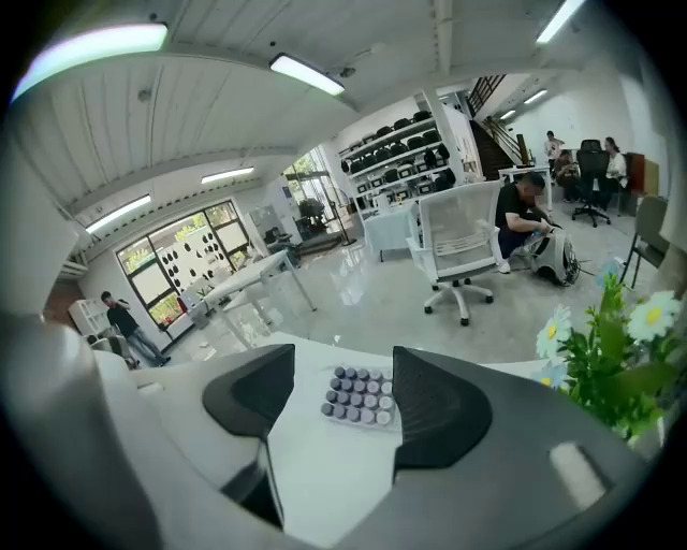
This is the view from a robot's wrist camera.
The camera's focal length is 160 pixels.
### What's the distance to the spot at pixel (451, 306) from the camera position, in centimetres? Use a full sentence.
The spot at pixel (451, 306) sits 111.8 centimetres from the camera.

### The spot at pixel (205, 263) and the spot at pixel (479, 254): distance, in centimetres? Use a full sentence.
distance from the spot at pixel (205, 263) to the spot at pixel (479, 254) is roughly 560.6 centimetres

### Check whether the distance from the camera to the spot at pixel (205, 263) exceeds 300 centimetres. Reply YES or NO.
YES

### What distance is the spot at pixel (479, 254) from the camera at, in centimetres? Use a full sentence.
The spot at pixel (479, 254) lies at roughly 79.3 centimetres from the camera.

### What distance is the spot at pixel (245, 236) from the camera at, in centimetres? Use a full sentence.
From where the picture was taken, the spot at pixel (245, 236) is about 478.3 centimetres away.

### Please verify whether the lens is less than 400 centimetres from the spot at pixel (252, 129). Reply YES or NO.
YES

